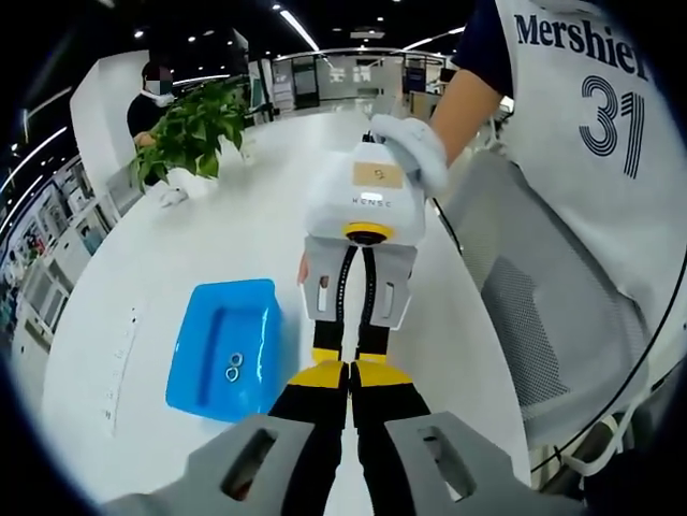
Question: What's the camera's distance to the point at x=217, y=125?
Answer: 45.3cm.

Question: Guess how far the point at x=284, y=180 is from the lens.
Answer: 58.6cm.

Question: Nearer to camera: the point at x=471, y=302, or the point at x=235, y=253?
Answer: The point at x=471, y=302.

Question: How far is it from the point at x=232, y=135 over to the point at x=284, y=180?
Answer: 20.7cm.

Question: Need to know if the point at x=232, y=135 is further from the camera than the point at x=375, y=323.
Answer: Yes.

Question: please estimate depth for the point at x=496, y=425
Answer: 15.7cm.

